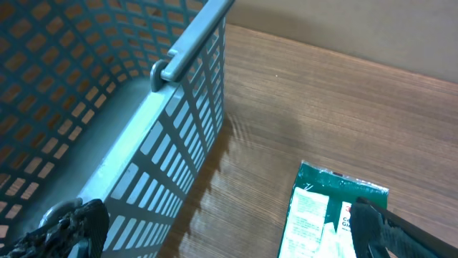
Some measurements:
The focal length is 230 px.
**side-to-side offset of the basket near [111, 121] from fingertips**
22.2 centimeters left

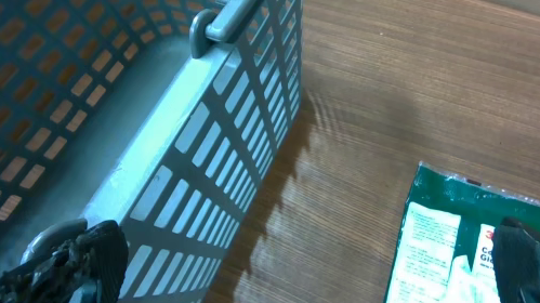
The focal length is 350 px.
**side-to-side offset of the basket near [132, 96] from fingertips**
22.4 centimeters left

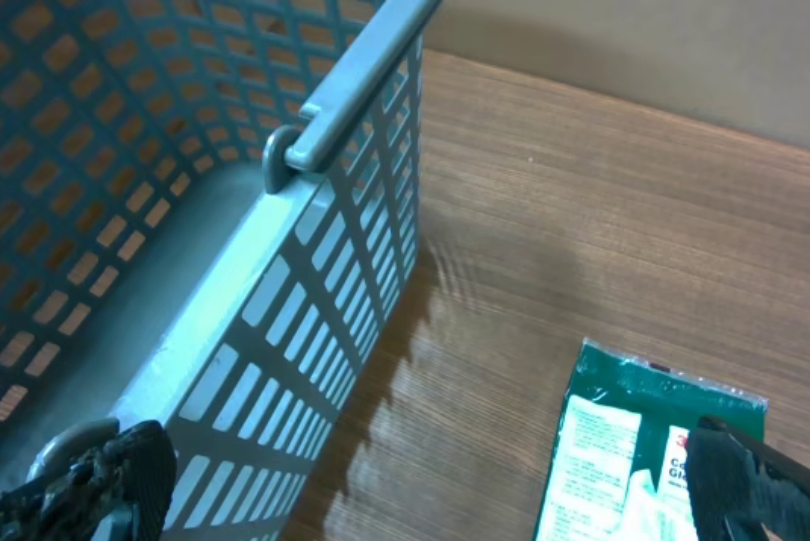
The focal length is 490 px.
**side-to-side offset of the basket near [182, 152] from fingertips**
22.7 centimeters left

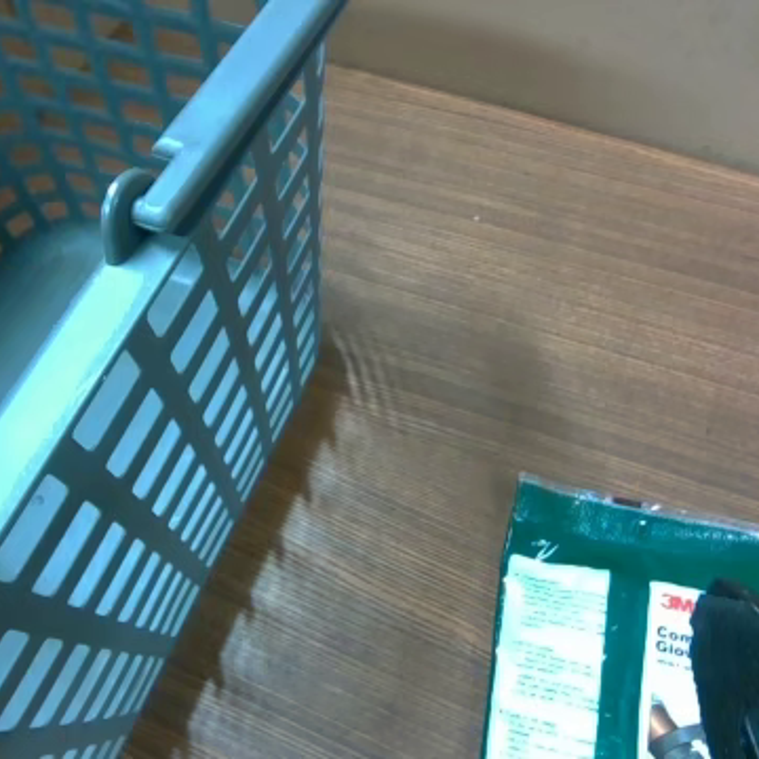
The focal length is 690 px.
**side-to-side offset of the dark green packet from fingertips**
14.9 centimeters right

